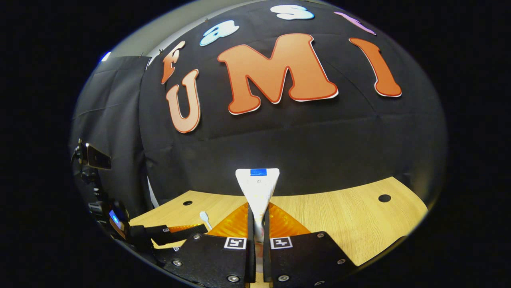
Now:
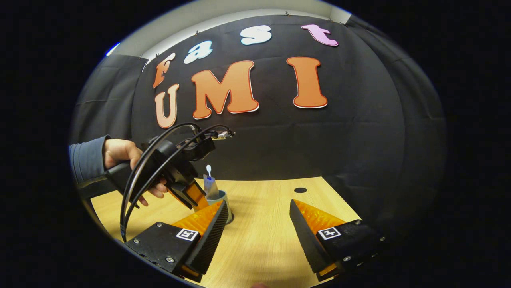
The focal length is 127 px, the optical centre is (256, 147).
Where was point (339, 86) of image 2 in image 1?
[401, 74]
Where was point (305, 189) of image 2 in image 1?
[389, 196]
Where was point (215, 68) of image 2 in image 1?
[253, 42]
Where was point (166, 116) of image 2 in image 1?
[184, 116]
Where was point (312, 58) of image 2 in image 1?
[369, 42]
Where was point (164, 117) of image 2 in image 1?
[182, 118]
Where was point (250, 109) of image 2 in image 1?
[327, 95]
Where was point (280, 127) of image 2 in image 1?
[364, 121]
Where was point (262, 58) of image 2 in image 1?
[318, 33]
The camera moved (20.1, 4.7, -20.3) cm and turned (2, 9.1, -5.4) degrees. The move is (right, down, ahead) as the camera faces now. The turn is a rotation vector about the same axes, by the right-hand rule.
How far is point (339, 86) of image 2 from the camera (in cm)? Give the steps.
In image 1: (401, 74)
Lens distortion: too large to triangulate
Depth ≈ 42.3 cm
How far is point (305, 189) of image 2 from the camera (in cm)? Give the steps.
In image 1: (389, 196)
Lens distortion: too large to triangulate
Depth ≈ 49.3 cm
